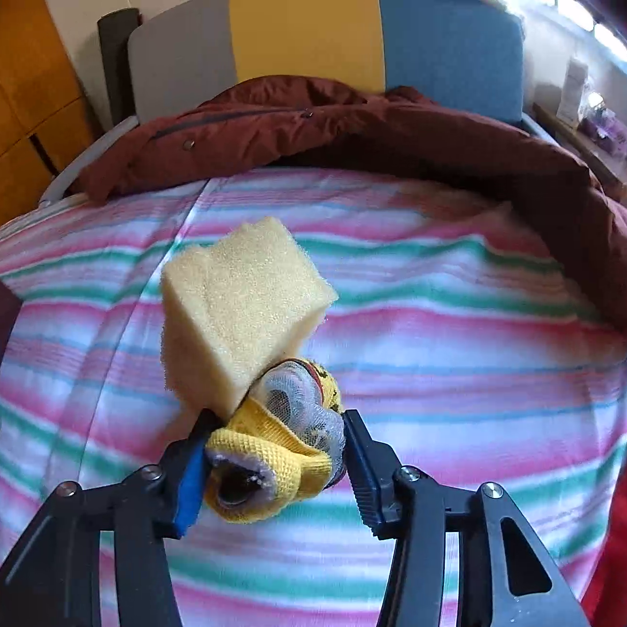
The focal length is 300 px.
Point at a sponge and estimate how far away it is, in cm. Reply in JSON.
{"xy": [243, 301], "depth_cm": 9.3}
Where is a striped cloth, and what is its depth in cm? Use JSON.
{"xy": [463, 347], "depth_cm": 16.0}
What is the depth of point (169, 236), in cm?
24.4
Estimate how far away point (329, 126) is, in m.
0.224
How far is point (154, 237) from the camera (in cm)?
25.5
